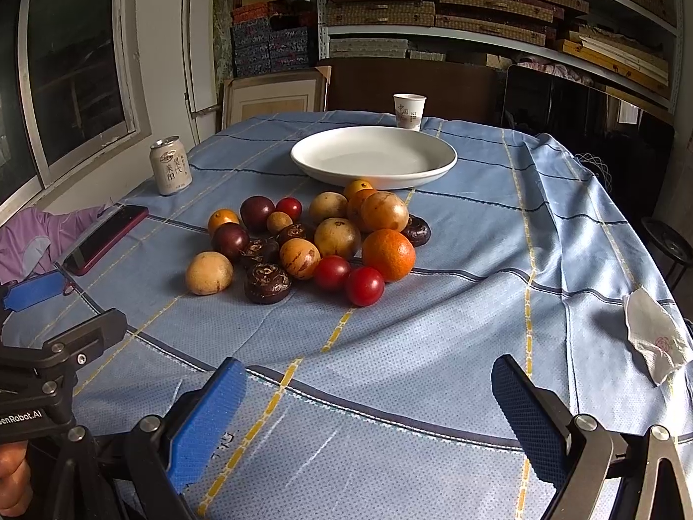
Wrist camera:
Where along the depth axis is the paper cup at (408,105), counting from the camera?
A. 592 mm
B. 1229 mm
A. 592 mm
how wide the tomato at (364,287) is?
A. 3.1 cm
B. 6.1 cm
A. 3.1 cm
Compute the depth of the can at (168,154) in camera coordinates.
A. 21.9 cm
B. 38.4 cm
B. 38.4 cm
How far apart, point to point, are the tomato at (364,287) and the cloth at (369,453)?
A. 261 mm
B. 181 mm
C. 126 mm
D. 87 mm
C. 126 mm
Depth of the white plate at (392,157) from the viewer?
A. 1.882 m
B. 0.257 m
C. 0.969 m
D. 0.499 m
D. 0.499 m
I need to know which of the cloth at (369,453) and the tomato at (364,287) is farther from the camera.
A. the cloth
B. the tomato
B. the tomato
